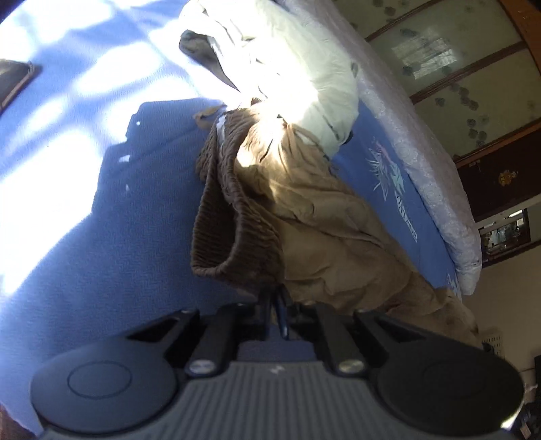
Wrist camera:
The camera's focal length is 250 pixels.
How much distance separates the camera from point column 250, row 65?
Somewhere near 268 mm.

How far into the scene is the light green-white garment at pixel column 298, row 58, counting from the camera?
Estimated at 319 mm.

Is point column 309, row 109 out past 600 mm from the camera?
No.

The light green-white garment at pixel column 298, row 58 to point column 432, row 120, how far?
Roughly 2113 mm in a straight line.

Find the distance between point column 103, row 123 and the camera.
161 mm from the camera.

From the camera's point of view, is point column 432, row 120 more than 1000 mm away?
Yes.

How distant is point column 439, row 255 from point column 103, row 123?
976 mm or so.

